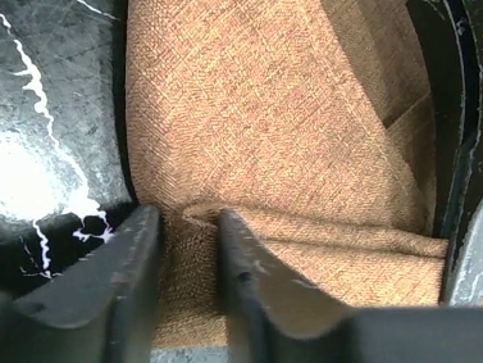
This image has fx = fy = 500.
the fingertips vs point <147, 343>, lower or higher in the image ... higher
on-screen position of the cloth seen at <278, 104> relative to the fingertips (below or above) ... above
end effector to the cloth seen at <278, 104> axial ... 4.3 cm
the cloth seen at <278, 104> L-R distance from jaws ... 2.9 cm to the right
